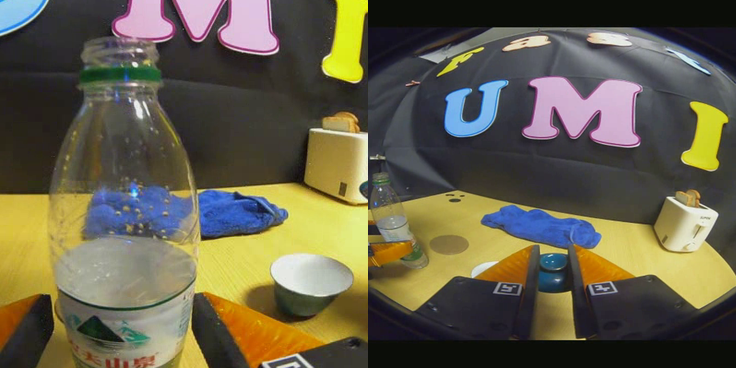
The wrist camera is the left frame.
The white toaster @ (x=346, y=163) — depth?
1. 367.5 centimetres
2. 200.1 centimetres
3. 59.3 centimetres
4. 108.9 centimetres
3
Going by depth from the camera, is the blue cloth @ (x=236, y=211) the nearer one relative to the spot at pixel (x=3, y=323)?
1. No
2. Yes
1
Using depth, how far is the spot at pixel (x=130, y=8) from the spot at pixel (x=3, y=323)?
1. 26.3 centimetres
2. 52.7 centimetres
2
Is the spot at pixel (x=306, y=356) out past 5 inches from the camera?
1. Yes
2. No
2
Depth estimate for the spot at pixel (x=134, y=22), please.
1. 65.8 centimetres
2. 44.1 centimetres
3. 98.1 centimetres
2
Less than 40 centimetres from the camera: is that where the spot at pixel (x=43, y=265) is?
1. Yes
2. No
1
